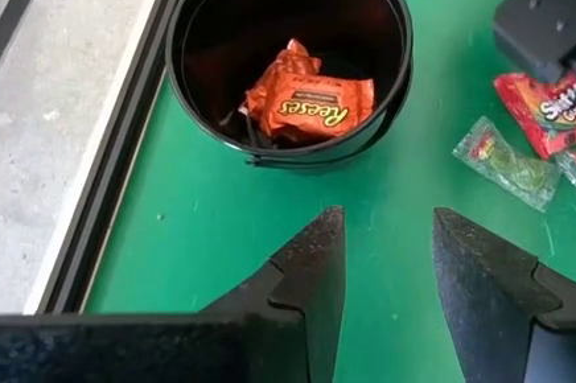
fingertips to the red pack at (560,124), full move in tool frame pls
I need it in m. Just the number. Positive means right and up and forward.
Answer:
(0.153, -0.039, 0.224)
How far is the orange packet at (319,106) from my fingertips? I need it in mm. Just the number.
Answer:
213
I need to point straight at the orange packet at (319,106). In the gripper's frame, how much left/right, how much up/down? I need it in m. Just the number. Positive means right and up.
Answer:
(-0.034, -0.021)
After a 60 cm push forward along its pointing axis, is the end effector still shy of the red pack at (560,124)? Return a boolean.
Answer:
false
